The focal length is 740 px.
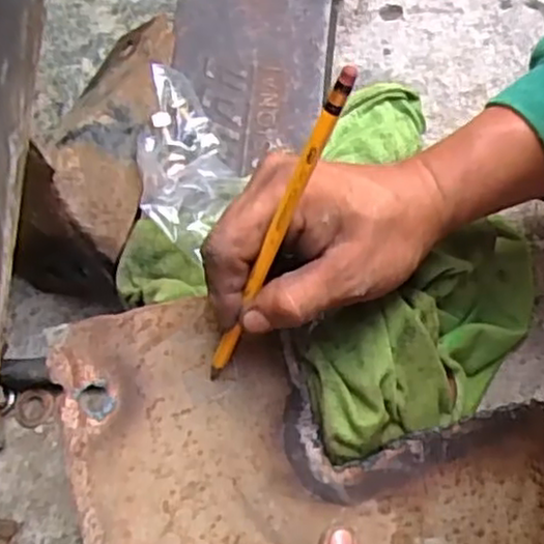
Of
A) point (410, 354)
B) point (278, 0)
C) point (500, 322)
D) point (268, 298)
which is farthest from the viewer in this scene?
point (278, 0)

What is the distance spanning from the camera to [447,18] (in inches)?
21.88

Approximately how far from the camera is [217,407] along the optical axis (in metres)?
0.401

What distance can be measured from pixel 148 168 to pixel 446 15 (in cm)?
27.3

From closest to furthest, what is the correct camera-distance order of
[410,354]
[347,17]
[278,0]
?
[410,354] < [278,0] < [347,17]

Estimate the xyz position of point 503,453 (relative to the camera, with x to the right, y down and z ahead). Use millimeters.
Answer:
(131, 103, 411)

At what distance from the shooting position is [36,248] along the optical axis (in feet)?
1.549

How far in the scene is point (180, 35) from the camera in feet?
1.687

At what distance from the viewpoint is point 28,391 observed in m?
0.491

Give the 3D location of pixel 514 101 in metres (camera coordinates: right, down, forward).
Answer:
(0.123, -0.087, 0.366)

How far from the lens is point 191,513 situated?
391mm

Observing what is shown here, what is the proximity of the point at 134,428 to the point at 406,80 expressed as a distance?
1.049ft

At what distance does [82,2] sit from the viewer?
602 millimetres

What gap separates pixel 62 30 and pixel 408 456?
418mm

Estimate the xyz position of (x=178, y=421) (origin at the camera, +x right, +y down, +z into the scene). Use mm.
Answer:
(-49, 79, 398)

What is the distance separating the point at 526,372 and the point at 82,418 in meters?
0.271

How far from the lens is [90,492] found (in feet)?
1.273

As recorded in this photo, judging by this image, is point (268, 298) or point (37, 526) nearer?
point (268, 298)

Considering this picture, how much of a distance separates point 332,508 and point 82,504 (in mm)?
130

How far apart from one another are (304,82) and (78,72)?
187mm

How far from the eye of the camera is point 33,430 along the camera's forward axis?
0.483 m

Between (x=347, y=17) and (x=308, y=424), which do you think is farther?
(x=347, y=17)

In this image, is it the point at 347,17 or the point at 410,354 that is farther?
the point at 347,17
